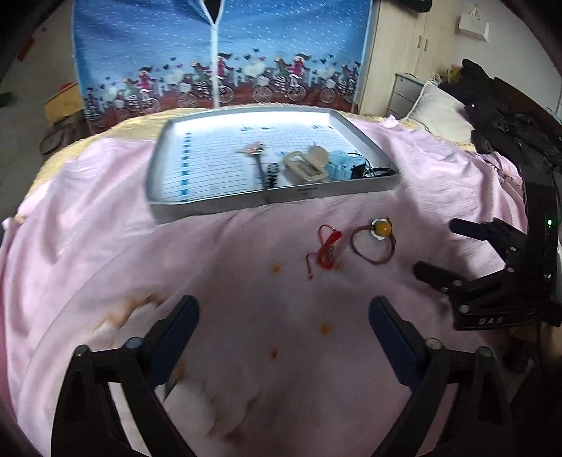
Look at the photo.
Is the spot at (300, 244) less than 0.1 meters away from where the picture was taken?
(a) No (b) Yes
(a) No
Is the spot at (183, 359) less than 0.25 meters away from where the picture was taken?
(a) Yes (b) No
(a) Yes
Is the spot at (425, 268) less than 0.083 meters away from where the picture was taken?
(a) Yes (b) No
(b) No
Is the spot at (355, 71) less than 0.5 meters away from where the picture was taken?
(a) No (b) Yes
(a) No
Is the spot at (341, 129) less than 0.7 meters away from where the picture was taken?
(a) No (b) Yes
(b) Yes
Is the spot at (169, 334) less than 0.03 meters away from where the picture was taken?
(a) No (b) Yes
(a) No
